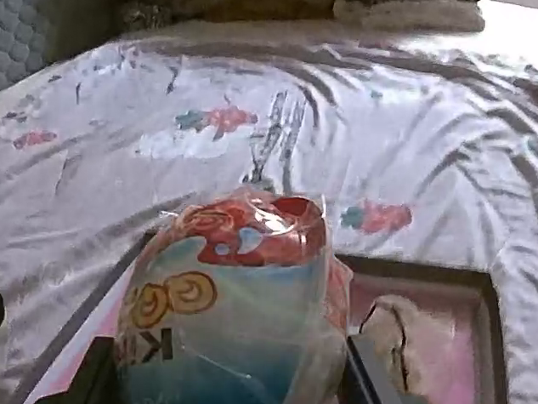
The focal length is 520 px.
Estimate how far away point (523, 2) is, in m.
2.331
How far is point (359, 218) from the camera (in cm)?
50.9
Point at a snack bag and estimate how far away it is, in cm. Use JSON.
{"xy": [231, 327], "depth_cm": 8.8}
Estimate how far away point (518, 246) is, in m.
0.442
